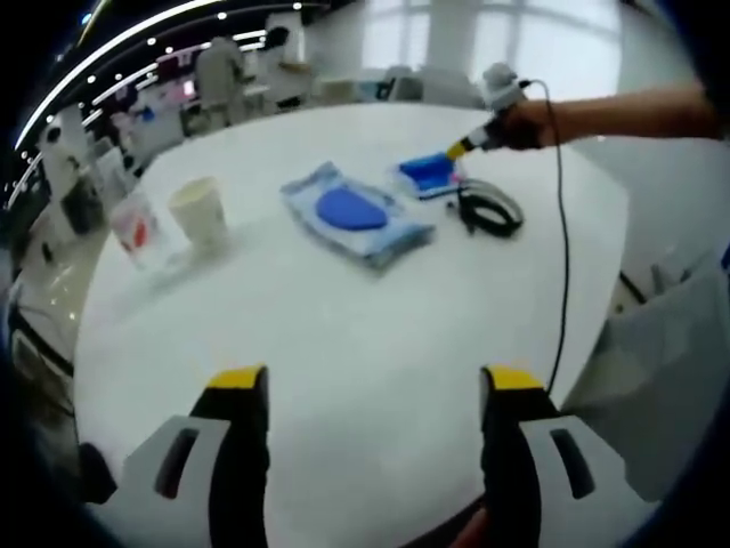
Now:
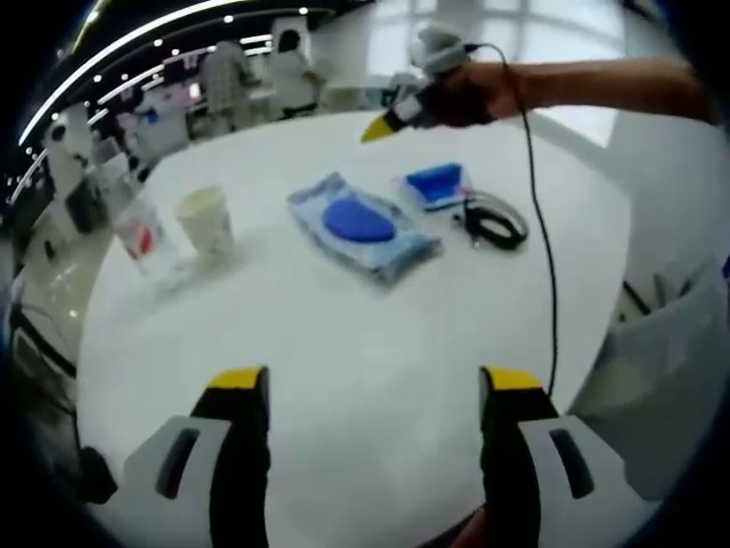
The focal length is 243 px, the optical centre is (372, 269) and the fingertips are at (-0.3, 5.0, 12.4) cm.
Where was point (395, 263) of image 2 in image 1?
[389, 251]
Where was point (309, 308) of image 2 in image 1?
[302, 297]
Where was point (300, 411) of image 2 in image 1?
[297, 405]
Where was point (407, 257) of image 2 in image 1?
[401, 244]
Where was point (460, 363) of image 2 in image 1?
[457, 354]
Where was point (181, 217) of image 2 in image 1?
[175, 208]
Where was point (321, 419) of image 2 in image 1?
[317, 412]
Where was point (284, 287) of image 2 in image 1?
[277, 276]
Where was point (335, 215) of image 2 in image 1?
[328, 204]
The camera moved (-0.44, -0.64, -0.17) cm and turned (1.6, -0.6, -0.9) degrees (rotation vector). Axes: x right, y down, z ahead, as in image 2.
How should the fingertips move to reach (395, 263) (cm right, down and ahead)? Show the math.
Match in image 1: (389, 251)
Lens distortion: small
With the camera's turn undone = (389, 251) rotated by (-1.6, 0.6, 0.9) degrees = (392, 258)
Shift in y = 258 − 263 = -5 px, too small to triangulate
Estimated depth ≈ 25.5 cm
Right of the camera = (x − centre x) × depth ÷ focal length = (395 − 372) × 25.5 ÷ 243 = 2.4 cm
Down from the camera = (y − centre y) × depth ÷ focal length = (263 − 269) × 25.5 ÷ 243 = -0.6 cm
From the fingertips = (right, down, depth) − fingertips = (2.4, -0.6, 25.5) − (-0.3, 5.0, 12.4) = (2.7, -5.6, 13.1) cm
Between the fingers? no
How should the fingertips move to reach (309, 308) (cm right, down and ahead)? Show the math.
Match in image 1: (302, 297)
Lens distortion: small
With the camera's turn undone = (302, 297) rotated by (-1.6, 0.6, 0.9) degrees = (304, 303)
Shift in x = 304 − 309 = -5 px, too small to triangulate
Estimated depth ≈ 23.0 cm
Right of the camera ≈ -6.2 cm
Down from the camera ≈ 3.8 cm
From the fingertips = (right, down, depth) − fingertips = (-6.2, 3.8, 23.0) − (-0.3, 5.0, 12.4) = (-5.9, -1.2, 10.6) cm
Between the fingers? no
